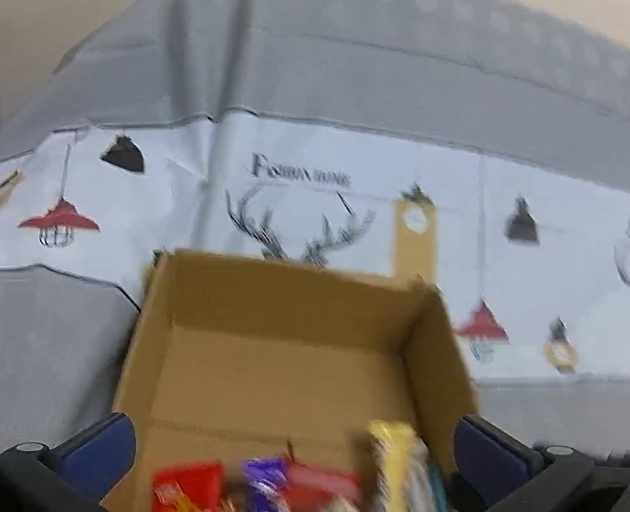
Query: Q: distance between the point at x=171, y=406 and the point at x=12, y=1 (cm)? Return JSON.
Result: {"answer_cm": 83.8}
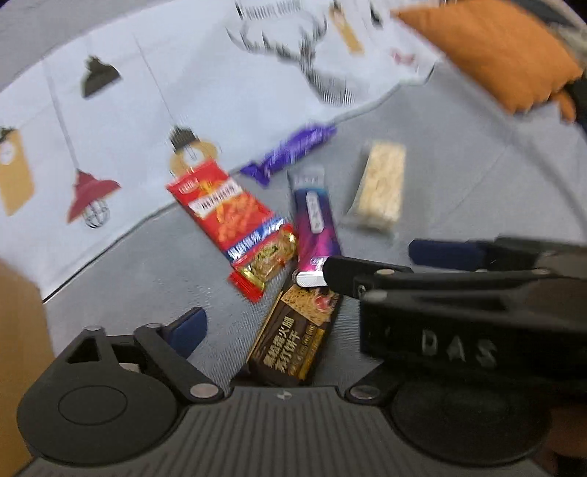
Query: Q: distance between the point at x=321, y=308 and the point at x=325, y=41 (cm)? Return JSON.
Result: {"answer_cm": 44.4}
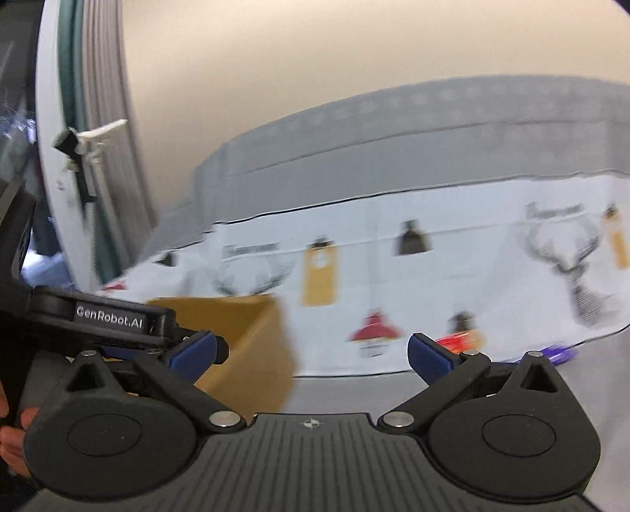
Query: Q: distance between the point at x=170, y=179 and the point at x=437, y=480 (cm)? Return JSON.
Result: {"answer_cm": 117.5}
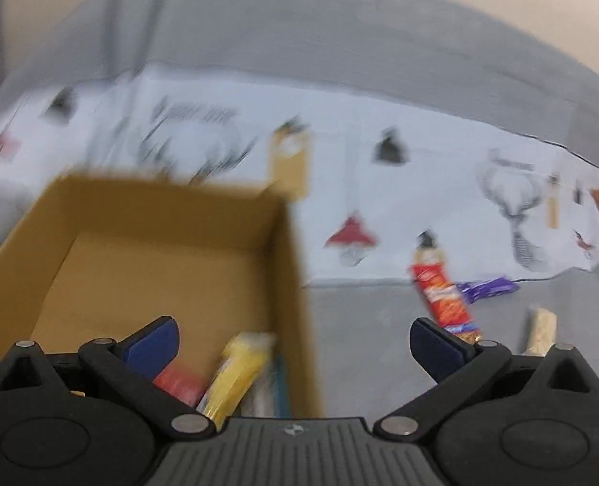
Query: Q: distance between the point at x=516, y=316 and the point at x=384, y=287 (cm)? Return JSON.
Result: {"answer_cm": 23.2}
